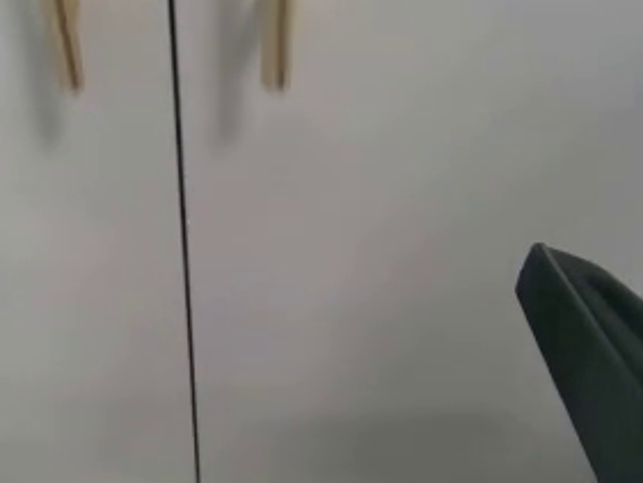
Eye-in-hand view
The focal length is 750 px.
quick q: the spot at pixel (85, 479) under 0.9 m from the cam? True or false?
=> true
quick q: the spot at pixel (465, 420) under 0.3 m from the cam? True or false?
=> false
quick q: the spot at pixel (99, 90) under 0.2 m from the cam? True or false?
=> false
